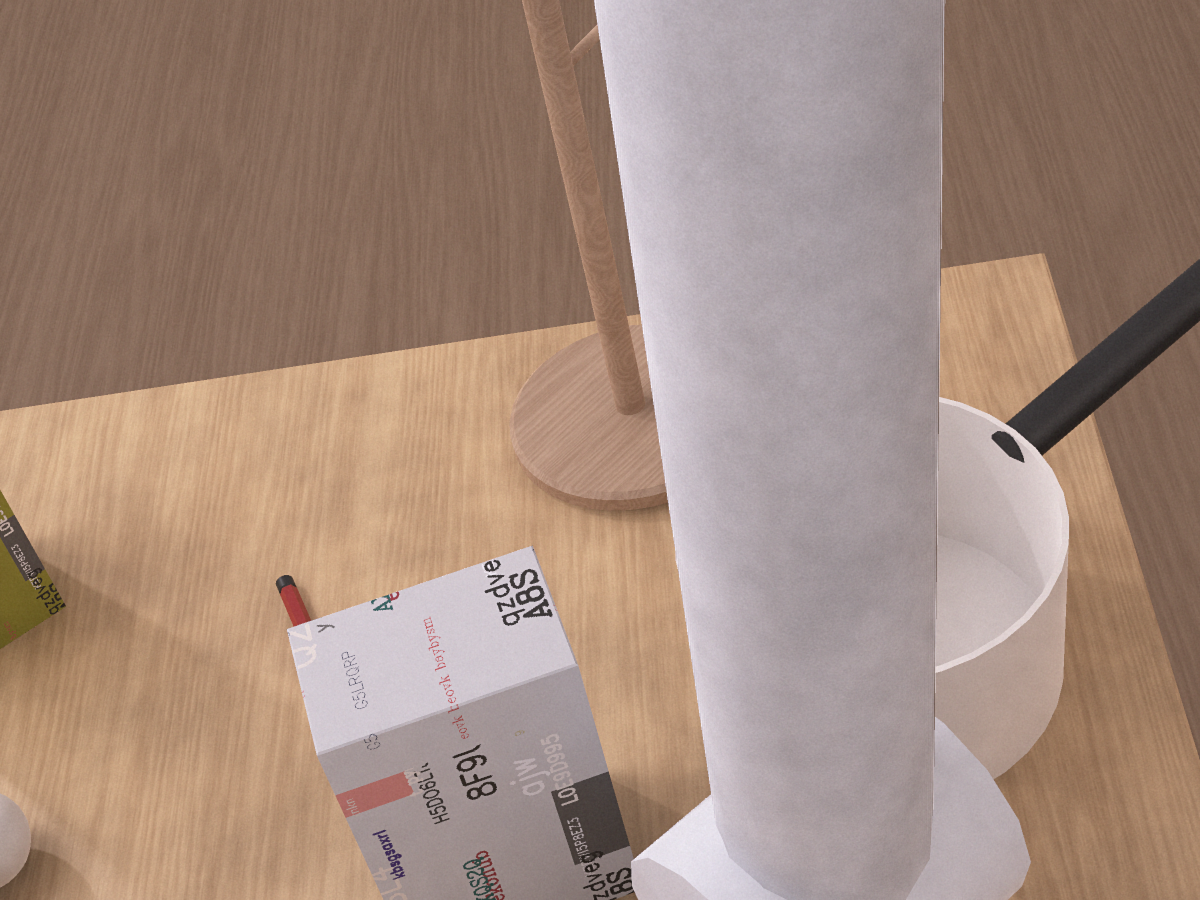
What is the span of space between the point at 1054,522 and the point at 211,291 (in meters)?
1.553

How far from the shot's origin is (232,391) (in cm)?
113.0

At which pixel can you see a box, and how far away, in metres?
[465,740], 0.748 metres

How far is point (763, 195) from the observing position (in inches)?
16.90

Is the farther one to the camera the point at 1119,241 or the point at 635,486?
the point at 1119,241

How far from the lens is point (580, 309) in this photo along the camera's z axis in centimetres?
211.8

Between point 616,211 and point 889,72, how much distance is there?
1.824 m

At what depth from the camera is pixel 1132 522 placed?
177.8 centimetres

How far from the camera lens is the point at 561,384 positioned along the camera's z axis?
106.5cm

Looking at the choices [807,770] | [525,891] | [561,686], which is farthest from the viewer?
[525,891]

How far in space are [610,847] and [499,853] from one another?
50 millimetres

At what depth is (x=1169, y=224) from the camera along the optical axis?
2.052 metres

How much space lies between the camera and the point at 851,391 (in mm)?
479

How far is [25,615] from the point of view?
1015 millimetres

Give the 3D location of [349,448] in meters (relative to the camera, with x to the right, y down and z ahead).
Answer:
(-0.139, -0.001, 1.079)

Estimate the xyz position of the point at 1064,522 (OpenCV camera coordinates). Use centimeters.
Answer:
(19.8, 3.1, 83.0)

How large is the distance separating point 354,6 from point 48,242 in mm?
552

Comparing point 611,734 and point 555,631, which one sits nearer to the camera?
point 555,631
